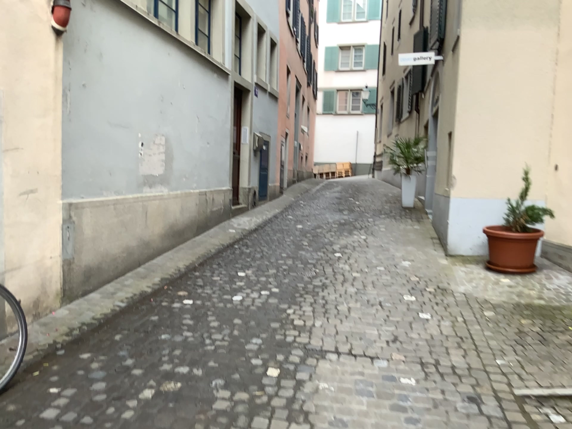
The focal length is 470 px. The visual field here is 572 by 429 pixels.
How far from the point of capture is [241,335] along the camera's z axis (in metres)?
3.39

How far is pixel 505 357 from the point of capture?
312 centimetres

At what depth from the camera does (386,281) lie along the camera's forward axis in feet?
15.2

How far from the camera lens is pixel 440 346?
3.27 metres

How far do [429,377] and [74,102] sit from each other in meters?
3.27

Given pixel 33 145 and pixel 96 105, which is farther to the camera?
pixel 96 105

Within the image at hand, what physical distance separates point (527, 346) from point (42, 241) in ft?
11.6

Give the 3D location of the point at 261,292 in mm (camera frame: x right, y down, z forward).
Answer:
(-180, 704, 4273)

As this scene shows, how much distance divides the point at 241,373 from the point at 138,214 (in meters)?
2.54

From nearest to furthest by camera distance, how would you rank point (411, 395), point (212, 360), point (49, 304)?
point (411, 395), point (212, 360), point (49, 304)

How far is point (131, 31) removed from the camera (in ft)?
15.0

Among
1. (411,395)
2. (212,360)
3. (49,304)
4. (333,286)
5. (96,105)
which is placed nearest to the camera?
(411,395)

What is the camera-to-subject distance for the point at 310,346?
3230 mm

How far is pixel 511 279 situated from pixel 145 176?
391cm

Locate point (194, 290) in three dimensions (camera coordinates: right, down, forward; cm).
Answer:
(-79, 69, 429)

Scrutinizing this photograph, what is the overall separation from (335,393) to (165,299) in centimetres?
193

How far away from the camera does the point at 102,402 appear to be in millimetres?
2484

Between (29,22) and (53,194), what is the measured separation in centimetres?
120

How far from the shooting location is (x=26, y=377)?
2.72 m

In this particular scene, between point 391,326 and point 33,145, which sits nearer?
point 33,145

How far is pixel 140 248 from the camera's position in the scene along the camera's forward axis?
495 centimetres

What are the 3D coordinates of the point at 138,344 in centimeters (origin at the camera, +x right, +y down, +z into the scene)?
(-96, 87, 319)

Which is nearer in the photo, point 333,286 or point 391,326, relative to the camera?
point 391,326
